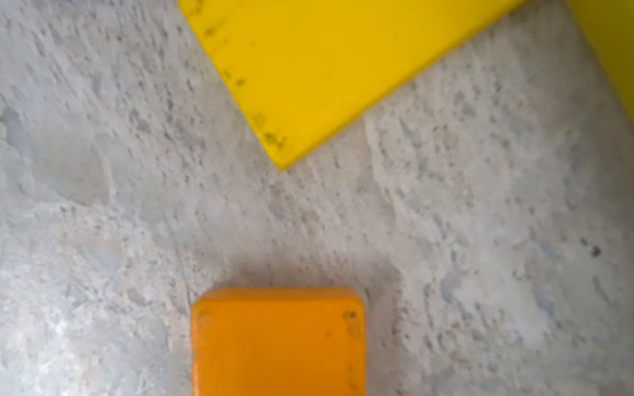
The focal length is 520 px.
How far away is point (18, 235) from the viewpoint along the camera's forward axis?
97mm

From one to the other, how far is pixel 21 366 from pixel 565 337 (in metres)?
0.106

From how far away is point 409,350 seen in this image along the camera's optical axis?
0.101 meters

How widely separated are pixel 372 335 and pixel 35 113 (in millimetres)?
76

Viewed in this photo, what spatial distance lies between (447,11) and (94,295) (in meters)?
0.078

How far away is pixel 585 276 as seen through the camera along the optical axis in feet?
0.326

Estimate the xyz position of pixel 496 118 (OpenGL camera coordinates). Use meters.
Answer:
(0.031, 0.013, -0.098)

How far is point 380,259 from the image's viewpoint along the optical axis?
0.330 feet

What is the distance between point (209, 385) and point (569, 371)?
0.068 meters

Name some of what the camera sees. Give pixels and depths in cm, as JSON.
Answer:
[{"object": "orange block", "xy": [276, 394], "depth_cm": 7.9}]

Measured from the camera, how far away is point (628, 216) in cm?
9.9

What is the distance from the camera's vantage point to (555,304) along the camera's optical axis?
100 mm

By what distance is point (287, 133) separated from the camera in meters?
0.082

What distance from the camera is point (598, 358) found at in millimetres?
100

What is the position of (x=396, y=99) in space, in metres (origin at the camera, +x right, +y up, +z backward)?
(0.014, 0.016, -0.097)
